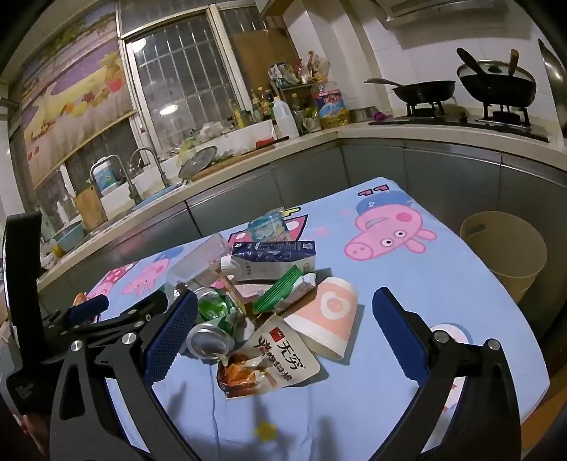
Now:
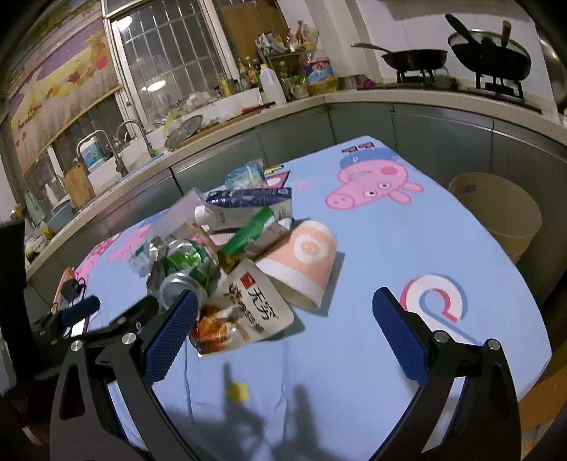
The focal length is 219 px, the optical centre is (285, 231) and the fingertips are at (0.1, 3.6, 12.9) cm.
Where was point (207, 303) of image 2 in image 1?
[236, 353]
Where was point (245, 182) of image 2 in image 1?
[267, 232]
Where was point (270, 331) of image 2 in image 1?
[298, 379]
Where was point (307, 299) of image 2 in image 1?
[332, 351]
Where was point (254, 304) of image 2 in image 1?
[283, 355]
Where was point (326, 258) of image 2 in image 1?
[349, 313]
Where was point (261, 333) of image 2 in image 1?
[289, 380]
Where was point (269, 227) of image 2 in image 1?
[298, 287]
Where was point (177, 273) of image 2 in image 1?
[205, 323]
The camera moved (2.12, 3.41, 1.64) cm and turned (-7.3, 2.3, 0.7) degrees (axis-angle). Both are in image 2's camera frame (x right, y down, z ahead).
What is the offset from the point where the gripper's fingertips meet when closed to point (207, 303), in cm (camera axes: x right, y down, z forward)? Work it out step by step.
Match in image 1: (236, 353)
Lens distortion: noticeable, but triangulation still works here
With the camera's turn undone = (236, 353) rotated by (7.3, -2.3, -0.7) degrees = (231, 320)
Shift in x = 231 - 207 = 24 px
Pixels from centre = 231 - 285 = -54 px
Depth = (focal length * move right - pixels from centre * move ahead) / shift = (219 * 2.12 - (-54) * 1.64) / 24 = (464.28 - (-88.56)) / 24 = 552.84 / 24 = 23.0 cm
Right of the camera ~ -9.0 cm
Down from the camera ~ 8.3 cm
Offset = (right, down, depth) - fingertips = (-9.0, 8.3, 23.0) - (0.1, 3.6, 12.9) = (-9.1, 4.7, 10.1) cm
If I closed now, would that point be between the fingertips? no
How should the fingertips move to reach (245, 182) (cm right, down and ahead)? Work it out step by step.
Match in image 1: (267, 232)
Lens distortion: too large to triangulate
Depth ~ 34.3 cm
Right of the camera ~ -6.6 cm
Down from the camera ~ -7.9 cm
Offset = (right, down, depth) - fingertips = (-6.6, -7.9, 34.3) - (0.1, 3.6, 12.9) = (-6.7, -11.5, 21.4) cm
If I closed now, would that point be between the fingertips? no
